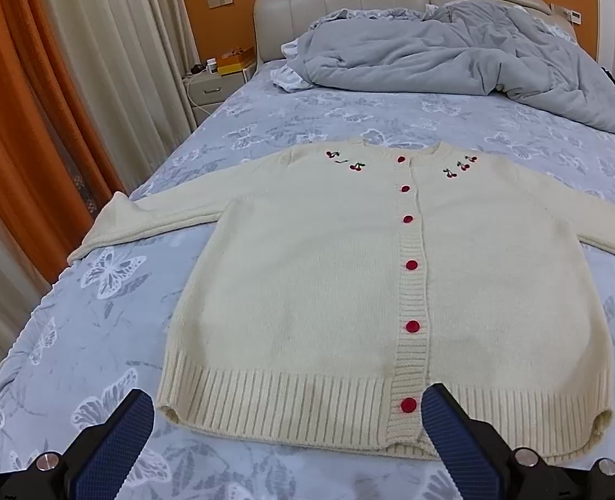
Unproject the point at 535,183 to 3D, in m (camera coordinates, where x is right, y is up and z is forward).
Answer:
(0.380, 0.122, 0.464)

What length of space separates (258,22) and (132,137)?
90.2 centimetres

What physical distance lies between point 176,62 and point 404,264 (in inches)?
76.69

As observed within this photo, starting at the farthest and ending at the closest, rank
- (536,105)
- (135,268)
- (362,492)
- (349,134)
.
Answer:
1. (536,105)
2. (349,134)
3. (135,268)
4. (362,492)

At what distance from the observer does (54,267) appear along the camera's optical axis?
0.93 metres

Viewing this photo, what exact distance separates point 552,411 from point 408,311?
0.17m

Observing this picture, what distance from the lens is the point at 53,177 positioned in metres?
0.92

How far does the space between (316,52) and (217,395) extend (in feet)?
3.92

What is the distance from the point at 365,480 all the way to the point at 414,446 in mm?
46

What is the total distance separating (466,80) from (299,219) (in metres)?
0.84

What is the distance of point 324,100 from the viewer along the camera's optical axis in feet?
2.90

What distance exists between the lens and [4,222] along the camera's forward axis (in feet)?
2.47

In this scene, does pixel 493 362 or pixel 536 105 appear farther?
pixel 536 105

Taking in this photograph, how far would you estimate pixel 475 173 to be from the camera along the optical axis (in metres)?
0.49

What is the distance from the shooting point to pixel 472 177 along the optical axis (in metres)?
0.48

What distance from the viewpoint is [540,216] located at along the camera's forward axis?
40.3 centimetres

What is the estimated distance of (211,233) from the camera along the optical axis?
455 millimetres

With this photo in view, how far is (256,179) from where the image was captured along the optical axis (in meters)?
0.54

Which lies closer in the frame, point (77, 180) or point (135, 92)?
point (77, 180)

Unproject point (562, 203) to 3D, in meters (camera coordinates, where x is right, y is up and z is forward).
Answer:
(0.405, 0.088, 0.420)

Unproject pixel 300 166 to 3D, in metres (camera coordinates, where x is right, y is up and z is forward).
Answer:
(-0.010, 0.138, 0.546)

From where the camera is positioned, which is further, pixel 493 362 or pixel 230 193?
pixel 230 193

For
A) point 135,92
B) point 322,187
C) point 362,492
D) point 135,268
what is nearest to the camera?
point 362,492
